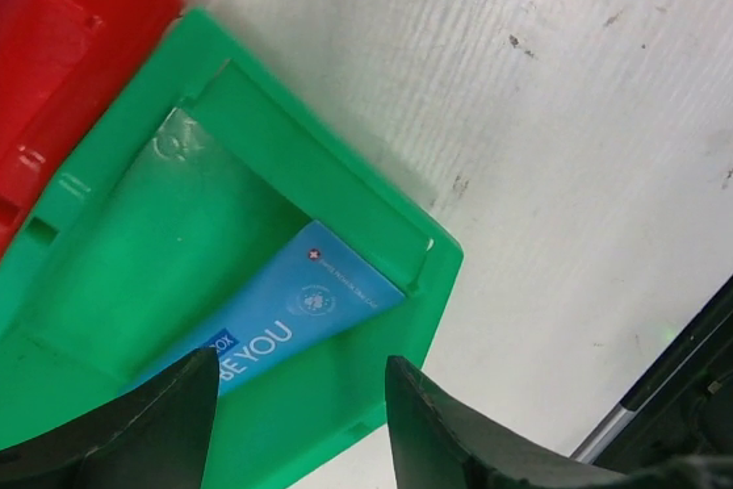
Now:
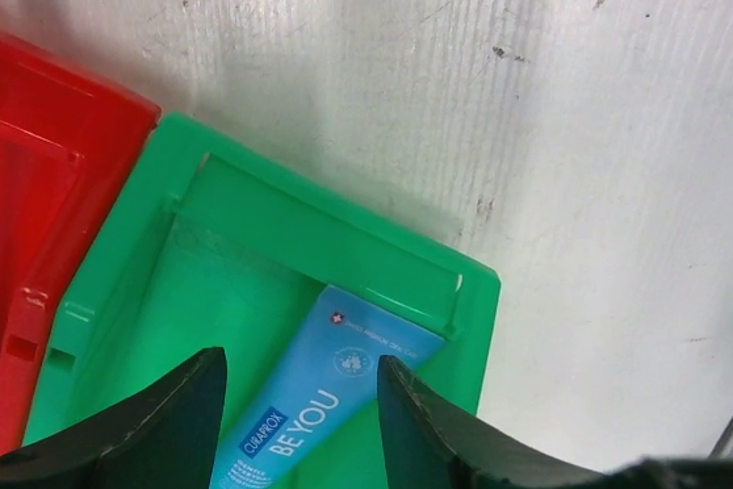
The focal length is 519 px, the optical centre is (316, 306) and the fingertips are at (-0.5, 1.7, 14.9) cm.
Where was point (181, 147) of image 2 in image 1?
[204, 45]
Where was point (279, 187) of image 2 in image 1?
[290, 112]
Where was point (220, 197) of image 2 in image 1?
[231, 107]
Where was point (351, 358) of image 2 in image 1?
[315, 296]
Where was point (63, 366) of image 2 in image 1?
[42, 238]
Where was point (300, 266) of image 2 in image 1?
[292, 196]
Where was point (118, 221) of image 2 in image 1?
[129, 103]
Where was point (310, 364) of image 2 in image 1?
[273, 294]
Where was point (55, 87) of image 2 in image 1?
out of view
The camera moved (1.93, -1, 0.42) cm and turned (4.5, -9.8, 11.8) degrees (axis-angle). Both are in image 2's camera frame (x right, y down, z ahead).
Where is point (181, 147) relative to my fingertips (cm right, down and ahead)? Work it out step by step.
Match in image 1: (204, 45)
Lens distortion: small
With the camera's turn undone = (204, 45) rotated by (-4.5, 9.8, -11.8) degrees = (253, 118)
Disparity in x = 253 - 181 = 72 px
Pixels from centre = 253 - 316 = -63 px
Depth = (focal length × move right - pixels from centre × move ahead) / disparity = (519 × 1.93 - (-63) × 0.42) / 72 = (1001.67 - (-26.46)) / 72 = 1028.13 / 72 = 14.3 cm
Right of the camera = (x - centre x) × depth / focal length = (181 - 316) × 14.3 / 519 = -3.7 cm
Down from the camera = (y - centre y) × depth / focal length = (147 - 306) × 14.3 / 519 = -4.4 cm
Offset = (right, down, depth) - fingertips = (-3.7, -4.4, 14.3) - (-0.5, 1.7, 14.9) = (-3.2, -6.1, -0.6) cm
Between the fingers? no
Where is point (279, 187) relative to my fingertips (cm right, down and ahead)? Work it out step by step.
Match in image 1: (290, 112)
Lens distortion: small
With the camera's turn undone = (290, 112) rotated by (-4.5, 9.8, -11.8) degrees = (344, 157)
Disparity in x = 344 - 279 = 65 px
Pixels from centre = 344 - 316 = 28 px
Depth = (focal length × move right - pixels from centre × move ahead) / disparity = (519 × 1.93 - 28 × 0.42) / 65 = (1001.67 - 11.76) / 65 = 989.91 / 65 = 15.2 cm
Right of the camera = (x - centre x) × depth / focal length = (279 - 316) × 15.2 / 519 = -1.1 cm
Down from the camera = (y - centre y) × depth / focal length = (187 - 306) × 15.2 / 519 = -3.5 cm
Offset = (right, down, depth) - fingertips = (-1.1, -3.5, 15.2) - (-0.5, 1.7, 14.9) = (-0.6, -5.2, 0.3) cm
Between the fingers? no
